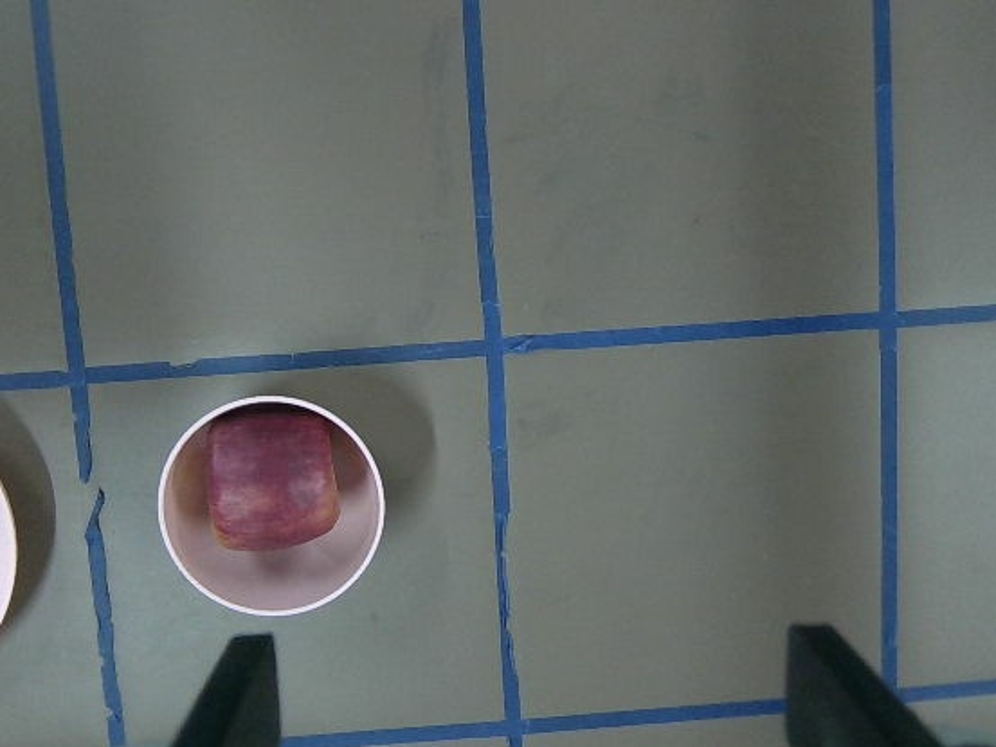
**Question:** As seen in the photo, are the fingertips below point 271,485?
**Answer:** Yes.

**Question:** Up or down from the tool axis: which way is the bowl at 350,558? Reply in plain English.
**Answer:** It's down.

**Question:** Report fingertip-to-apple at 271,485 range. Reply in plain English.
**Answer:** approx 29.3 cm

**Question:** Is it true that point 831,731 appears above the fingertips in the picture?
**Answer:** No.

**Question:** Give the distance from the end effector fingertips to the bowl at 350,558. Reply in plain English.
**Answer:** 32.3 cm from the fingertips.

